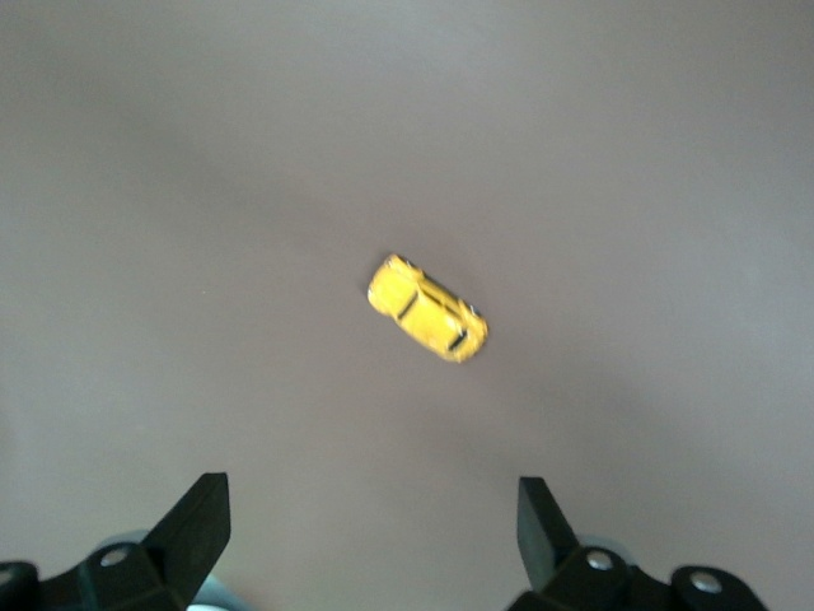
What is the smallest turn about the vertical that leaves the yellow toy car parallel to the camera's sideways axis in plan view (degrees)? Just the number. 35
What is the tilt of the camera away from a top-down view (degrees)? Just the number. 19
